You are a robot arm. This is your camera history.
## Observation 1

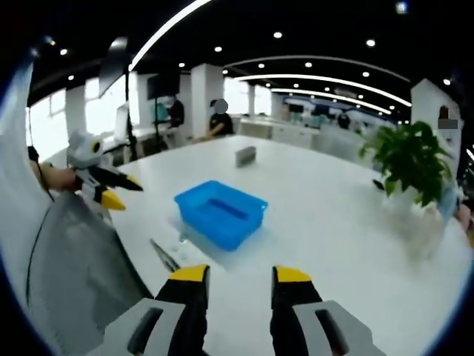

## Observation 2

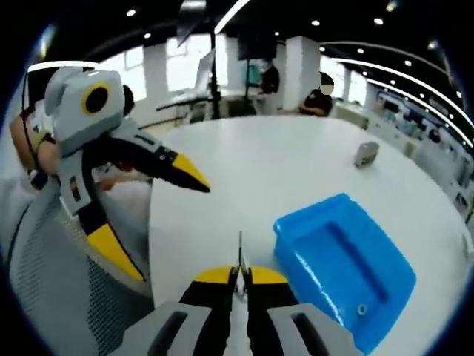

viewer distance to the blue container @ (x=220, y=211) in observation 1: 14.4 inches.
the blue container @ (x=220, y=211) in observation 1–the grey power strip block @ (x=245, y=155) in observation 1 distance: 13.4 inches.
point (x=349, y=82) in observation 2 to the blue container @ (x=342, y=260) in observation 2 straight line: 231.2 inches.
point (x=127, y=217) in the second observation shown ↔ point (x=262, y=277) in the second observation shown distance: 7.9 inches.
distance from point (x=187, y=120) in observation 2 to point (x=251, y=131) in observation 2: 73.7 inches.
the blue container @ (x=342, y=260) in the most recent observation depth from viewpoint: 6.1 inches.
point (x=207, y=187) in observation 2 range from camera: 6.2 inches.
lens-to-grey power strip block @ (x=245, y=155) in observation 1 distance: 25.2 inches.
